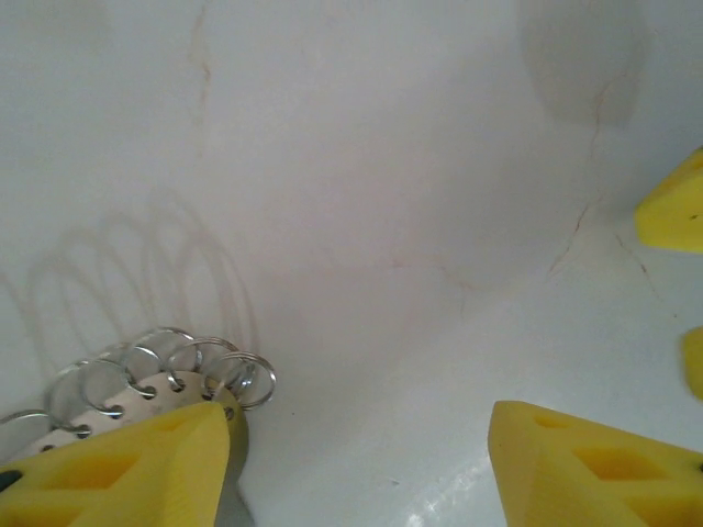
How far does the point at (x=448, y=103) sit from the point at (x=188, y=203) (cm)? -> Around 10.6 cm.
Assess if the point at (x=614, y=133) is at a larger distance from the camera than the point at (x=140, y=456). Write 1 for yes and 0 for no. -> 1
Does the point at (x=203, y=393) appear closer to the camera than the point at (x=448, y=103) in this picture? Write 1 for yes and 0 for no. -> 1
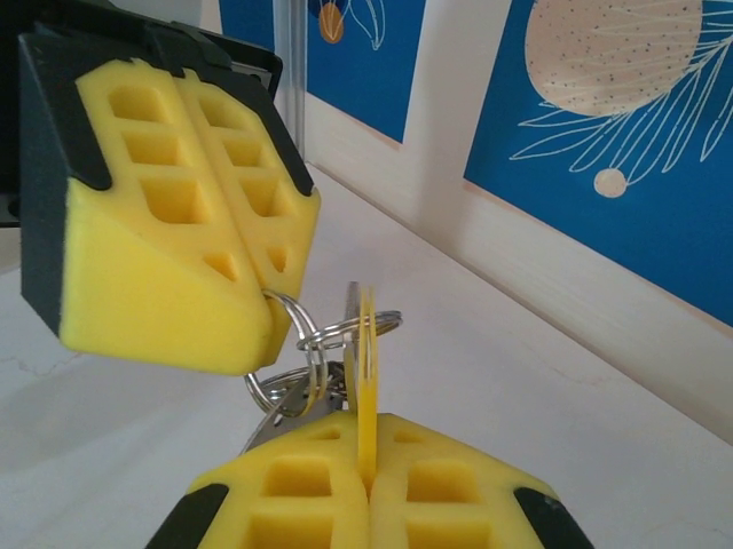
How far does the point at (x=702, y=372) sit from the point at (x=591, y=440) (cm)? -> Around 16.2 cm.
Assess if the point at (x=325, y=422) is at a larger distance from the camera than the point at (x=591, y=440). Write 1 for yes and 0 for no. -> 0
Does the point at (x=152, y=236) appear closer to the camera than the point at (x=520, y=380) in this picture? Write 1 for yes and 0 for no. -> 1
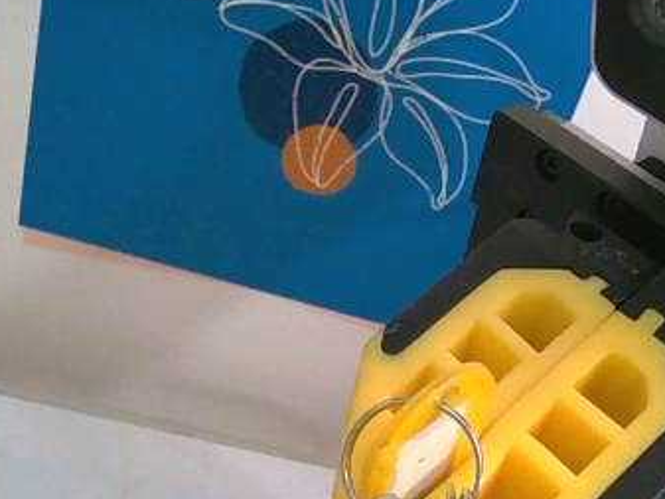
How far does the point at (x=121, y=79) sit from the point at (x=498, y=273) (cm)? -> Around 57.0 cm.
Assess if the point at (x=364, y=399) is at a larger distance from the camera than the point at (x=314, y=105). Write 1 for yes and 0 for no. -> 0
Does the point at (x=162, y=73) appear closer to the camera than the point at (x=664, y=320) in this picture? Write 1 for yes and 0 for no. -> 0
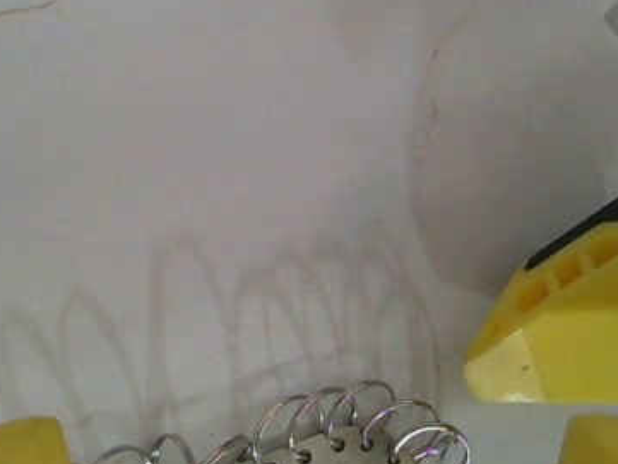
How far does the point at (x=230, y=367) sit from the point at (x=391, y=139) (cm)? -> Around 8.7 cm.
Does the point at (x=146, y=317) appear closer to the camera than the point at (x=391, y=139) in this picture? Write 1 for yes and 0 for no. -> 1
